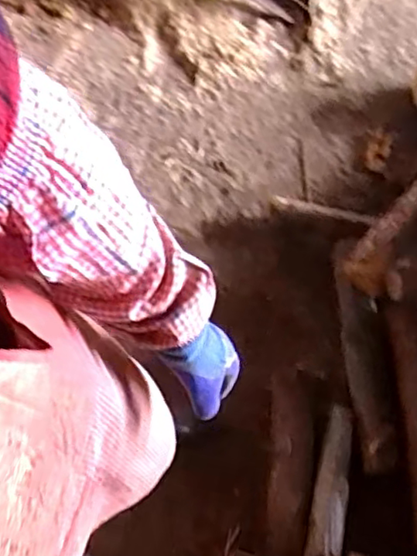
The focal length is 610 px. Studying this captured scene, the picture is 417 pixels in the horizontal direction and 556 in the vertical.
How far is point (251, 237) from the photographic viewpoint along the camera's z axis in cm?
148.5

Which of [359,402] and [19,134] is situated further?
[359,402]

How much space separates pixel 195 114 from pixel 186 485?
3.110 feet

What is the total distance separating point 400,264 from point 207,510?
644 millimetres

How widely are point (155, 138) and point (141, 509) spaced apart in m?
0.931

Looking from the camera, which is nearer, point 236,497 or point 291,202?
point 236,497

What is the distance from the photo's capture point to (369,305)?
130.0 centimetres

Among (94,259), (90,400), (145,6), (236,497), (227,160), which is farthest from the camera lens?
(145,6)

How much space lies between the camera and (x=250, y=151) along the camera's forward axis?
1.601m

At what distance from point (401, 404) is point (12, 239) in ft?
3.475

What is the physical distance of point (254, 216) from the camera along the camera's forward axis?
4.845 feet

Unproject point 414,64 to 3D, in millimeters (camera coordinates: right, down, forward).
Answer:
(546, -558, 1674)

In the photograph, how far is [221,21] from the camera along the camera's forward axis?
174.7 centimetres

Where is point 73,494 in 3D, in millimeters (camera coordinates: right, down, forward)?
(-103, 166, 450)

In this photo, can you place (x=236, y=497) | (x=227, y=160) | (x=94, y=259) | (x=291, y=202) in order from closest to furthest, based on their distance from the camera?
(x=94, y=259), (x=236, y=497), (x=291, y=202), (x=227, y=160)

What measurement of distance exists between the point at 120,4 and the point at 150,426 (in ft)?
4.611

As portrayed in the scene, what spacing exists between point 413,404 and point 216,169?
0.749m

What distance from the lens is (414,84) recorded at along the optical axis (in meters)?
1.584

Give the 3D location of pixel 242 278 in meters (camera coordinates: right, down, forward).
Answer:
(0.083, 0.005, 1.467)

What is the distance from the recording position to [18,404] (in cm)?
29.4

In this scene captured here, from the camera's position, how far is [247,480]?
1227mm

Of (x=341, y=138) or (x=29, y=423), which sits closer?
(x=29, y=423)

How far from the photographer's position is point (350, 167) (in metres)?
1.559
